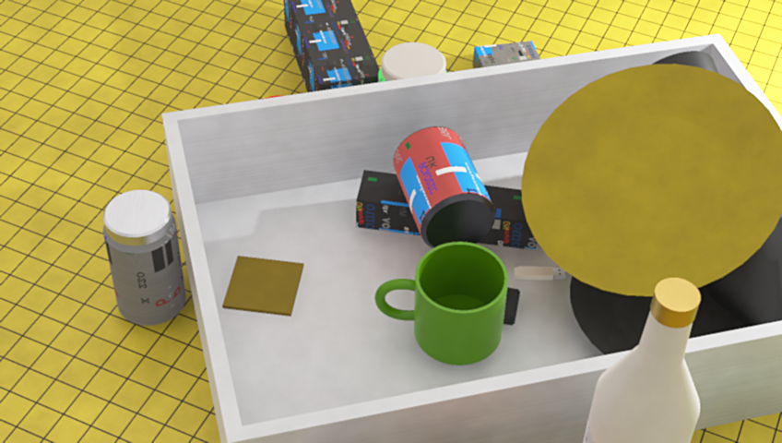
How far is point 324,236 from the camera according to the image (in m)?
1.260

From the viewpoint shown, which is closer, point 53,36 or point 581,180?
point 581,180

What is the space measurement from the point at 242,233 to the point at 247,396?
0.208 metres

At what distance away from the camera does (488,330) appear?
1.107 m

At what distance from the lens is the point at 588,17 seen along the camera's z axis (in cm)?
154.8

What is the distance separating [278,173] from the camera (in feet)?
4.225

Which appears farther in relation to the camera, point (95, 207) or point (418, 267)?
point (95, 207)

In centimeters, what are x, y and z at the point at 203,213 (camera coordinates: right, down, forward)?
(-19.5, -0.8, 127.9)

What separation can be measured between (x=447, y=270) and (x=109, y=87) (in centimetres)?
50.8

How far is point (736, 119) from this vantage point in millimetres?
1158

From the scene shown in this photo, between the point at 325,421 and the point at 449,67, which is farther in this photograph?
the point at 449,67

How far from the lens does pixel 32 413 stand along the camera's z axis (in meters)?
1.099

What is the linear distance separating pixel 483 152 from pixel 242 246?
28.9 centimetres

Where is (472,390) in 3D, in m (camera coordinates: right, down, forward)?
(0.065, 0.135, 0.979)

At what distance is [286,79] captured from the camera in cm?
144.4

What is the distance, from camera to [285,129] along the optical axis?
124.8 centimetres

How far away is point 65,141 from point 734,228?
2.363 feet
